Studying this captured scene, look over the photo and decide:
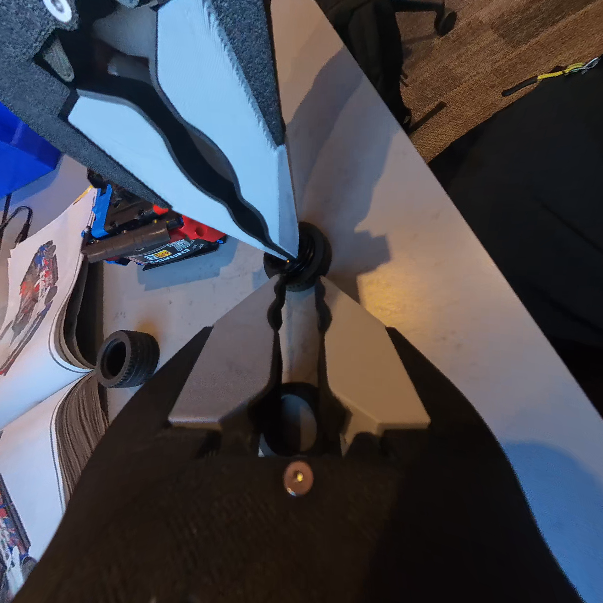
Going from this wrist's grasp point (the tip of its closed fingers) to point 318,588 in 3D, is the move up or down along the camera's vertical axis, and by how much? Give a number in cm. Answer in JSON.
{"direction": "down", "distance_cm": 5.8}

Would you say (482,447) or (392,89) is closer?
(482,447)

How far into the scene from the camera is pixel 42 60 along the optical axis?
2.91 inches

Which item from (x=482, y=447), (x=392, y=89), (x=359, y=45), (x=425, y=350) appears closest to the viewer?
(x=482, y=447)

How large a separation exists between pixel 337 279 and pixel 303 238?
0.032 m

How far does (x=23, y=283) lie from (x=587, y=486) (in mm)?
548

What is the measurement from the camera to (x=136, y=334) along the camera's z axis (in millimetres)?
199

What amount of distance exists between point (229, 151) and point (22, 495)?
0.930ft

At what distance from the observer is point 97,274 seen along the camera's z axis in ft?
0.898

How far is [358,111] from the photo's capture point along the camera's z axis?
0.178 meters

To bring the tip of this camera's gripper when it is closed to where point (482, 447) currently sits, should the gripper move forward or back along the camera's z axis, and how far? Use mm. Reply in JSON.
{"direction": "back", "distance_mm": 94}

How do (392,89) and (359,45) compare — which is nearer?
(359,45)

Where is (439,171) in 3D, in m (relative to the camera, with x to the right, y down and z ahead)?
(0.143, -0.135, 0.261)

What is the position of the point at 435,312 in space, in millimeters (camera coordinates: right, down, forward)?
(68, 5, 128)

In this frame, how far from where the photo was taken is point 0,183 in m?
0.440

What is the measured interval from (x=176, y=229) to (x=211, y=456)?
15.0 centimetres

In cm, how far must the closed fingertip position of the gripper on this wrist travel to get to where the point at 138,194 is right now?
8.8

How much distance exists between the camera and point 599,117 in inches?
7.49

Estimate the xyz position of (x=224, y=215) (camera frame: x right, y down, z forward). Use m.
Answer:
(-0.035, -0.039, 0.114)

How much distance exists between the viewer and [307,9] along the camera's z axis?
23.0cm

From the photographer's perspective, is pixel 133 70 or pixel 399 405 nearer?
pixel 399 405

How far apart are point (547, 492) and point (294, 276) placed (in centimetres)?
14.2

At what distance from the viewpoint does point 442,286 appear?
0.129 metres

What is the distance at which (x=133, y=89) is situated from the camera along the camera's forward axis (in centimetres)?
8.4

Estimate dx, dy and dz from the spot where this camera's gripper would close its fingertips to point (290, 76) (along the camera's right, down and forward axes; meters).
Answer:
(-0.010, -0.180, 0.066)

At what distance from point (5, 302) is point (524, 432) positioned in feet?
1.889

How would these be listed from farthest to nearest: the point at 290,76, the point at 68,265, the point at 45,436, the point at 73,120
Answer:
1. the point at 68,265
2. the point at 290,76
3. the point at 45,436
4. the point at 73,120
